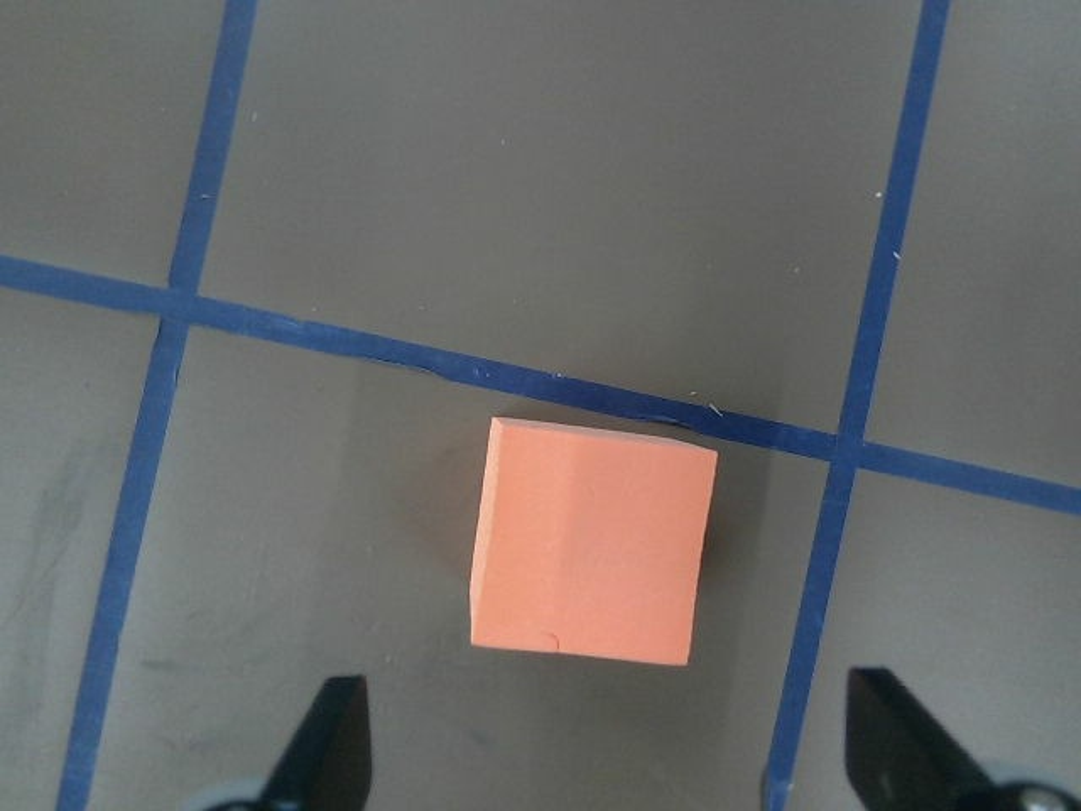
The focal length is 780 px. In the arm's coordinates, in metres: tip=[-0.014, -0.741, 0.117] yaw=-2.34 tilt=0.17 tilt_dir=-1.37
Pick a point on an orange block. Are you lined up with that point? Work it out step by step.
Orange block: pixel (592, 541)
Spot straight below the gripper: (571, 629)
Offset right in the picture: about 0.006 m
Offset up in the picture: about 0.024 m
Picture right, in the arm's axes = (cos(yaw), sin(yaw)) = (cos(-2.34), sin(-2.34)) = (-0.696, -0.718)
Picture up, in the arm's axes = (-sin(yaw), cos(yaw)) = (0.718, -0.696)
Move = offset right * picture right + offset up * picture up = 0.006 * (-0.696, -0.718) + 0.024 * (0.718, -0.696) = (0.013, -0.021) m
Target = tip + move = (-0.014, -0.741) + (0.013, -0.021) = (-0.001, -0.762) m
Length of the move = sqrt(0.013^2 + (-0.021)^2) = 0.025 m
Lined up (within 0.02 m)? 0.025 >= 0.02, so no
